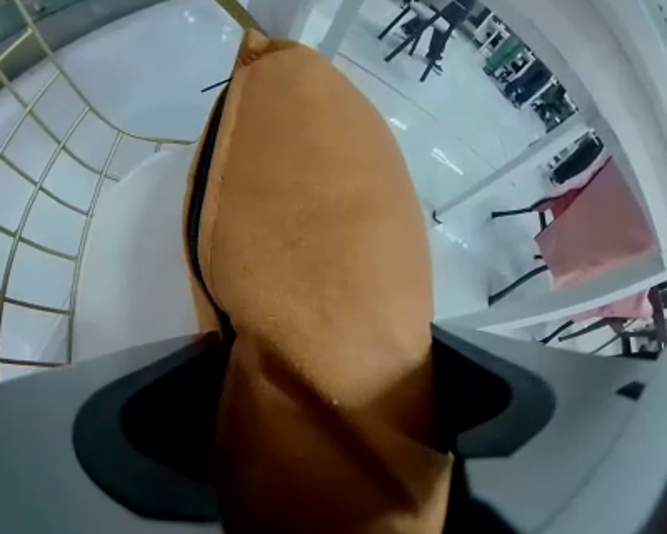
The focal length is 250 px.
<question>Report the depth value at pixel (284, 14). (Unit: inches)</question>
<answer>Roughly 5.8 in from the viewpoint.</answer>
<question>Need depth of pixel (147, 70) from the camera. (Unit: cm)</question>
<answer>It's roughly 46.0 cm from the lens.</answer>
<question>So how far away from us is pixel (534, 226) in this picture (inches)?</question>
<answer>About 61.2 in.</answer>
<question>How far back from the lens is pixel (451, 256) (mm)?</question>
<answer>About 1031 mm from the camera.</answer>
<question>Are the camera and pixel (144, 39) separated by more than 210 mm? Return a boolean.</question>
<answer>True</answer>
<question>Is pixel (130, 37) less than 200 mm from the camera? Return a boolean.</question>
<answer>False</answer>
